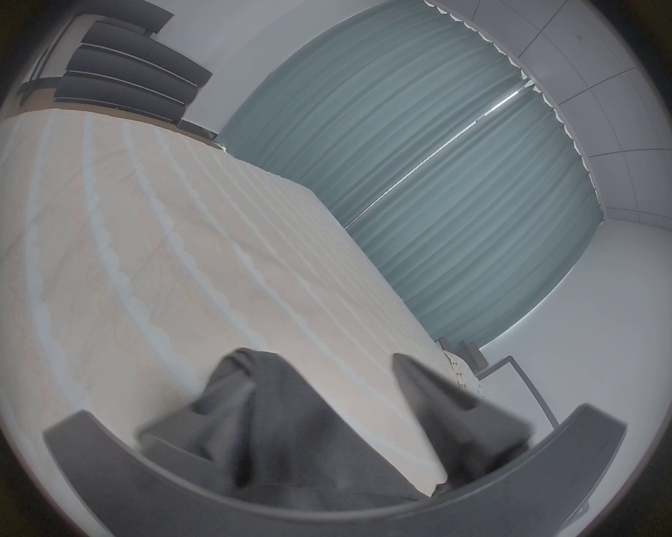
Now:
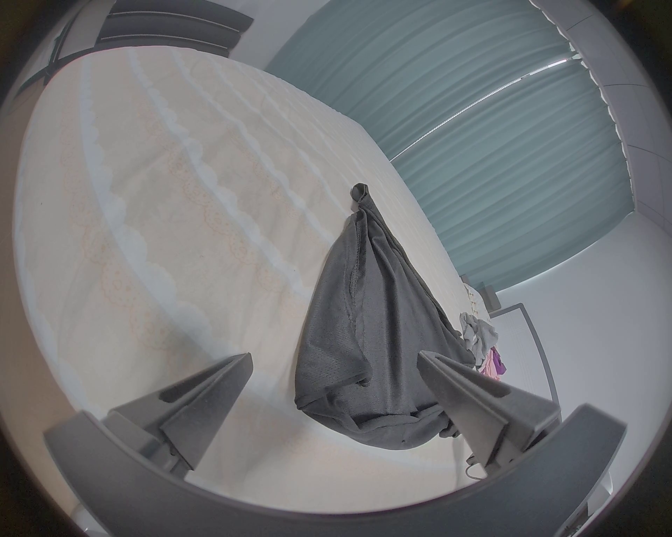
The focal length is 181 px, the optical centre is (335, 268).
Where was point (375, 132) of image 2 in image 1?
[328, 197]
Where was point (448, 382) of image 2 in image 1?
on the gripper
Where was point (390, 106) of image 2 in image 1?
[343, 168]
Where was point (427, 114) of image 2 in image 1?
[382, 173]
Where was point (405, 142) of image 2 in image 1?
[361, 206]
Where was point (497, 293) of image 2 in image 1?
[480, 349]
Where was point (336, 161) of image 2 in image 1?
[170, 290]
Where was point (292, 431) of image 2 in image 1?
out of view
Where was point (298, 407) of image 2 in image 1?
out of view
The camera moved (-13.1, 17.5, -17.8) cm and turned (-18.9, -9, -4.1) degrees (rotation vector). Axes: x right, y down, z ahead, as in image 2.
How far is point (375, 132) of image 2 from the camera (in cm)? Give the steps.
In image 1: (328, 197)
Lens distortion: too large to triangulate
Depth by eye ≈ 128.3 cm
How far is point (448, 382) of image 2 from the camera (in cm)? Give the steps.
In image 1: it moves with the camera, so can't triangulate
Depth by eye ≈ 6.2 cm
